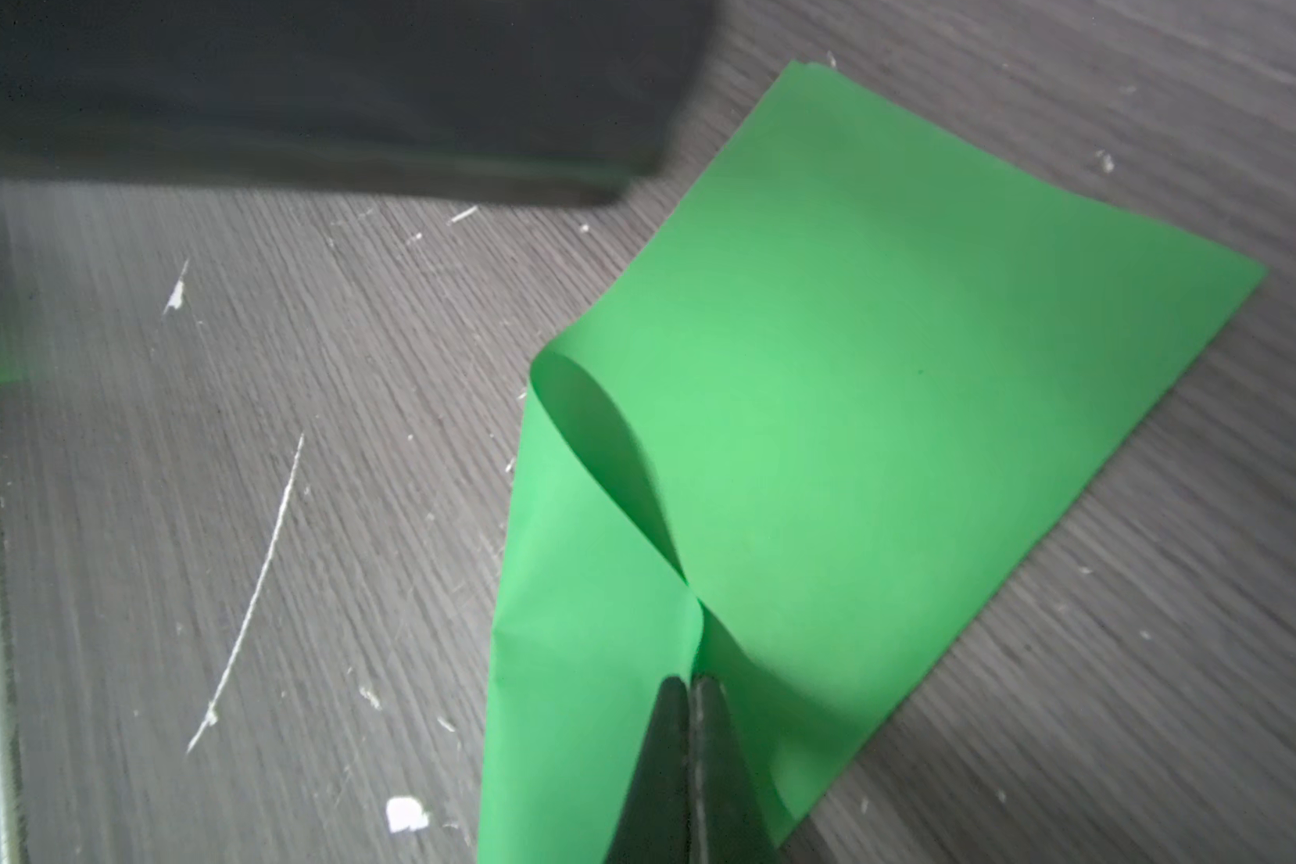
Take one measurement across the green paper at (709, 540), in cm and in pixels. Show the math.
Physical size ≈ 15.9 cm
Edge pixels: (481, 808), (1023, 173)
Size in pixels = √((1023 - 481)² + (808 - 173)²) = 835 px
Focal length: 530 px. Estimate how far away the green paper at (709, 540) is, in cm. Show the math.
Depth = focal length × physical size / size in pixels = 530 × 15.9 / 835 = 10.1 cm
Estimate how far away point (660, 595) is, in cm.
10.3
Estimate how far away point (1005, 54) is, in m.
0.110
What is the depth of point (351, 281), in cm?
16.0
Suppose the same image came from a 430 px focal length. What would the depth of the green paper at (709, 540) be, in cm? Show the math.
Depth = focal length × physical size / size in pixels = 430 × 15.9 / 835 = 8.2 cm
